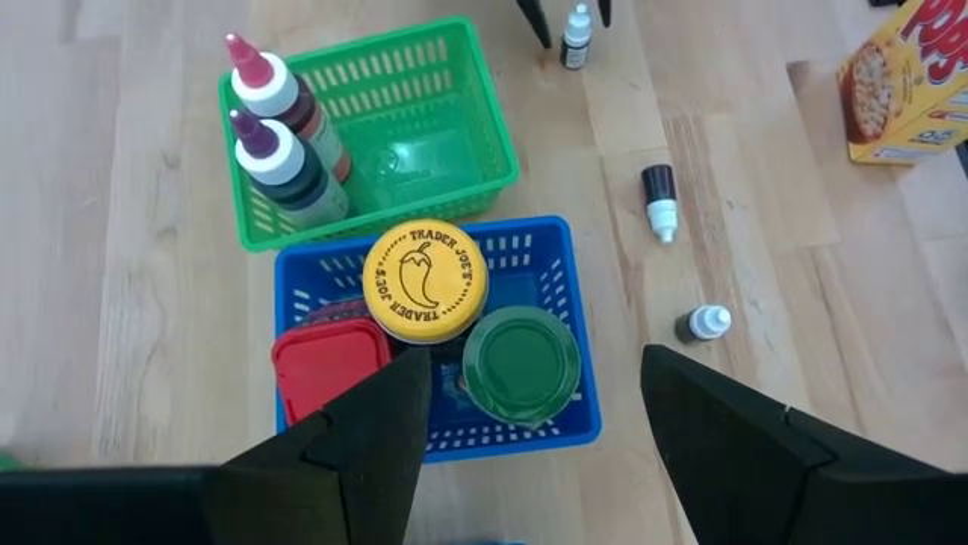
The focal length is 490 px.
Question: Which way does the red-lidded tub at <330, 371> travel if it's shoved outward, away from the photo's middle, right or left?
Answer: Left.

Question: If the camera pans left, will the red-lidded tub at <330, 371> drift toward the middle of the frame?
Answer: Yes.

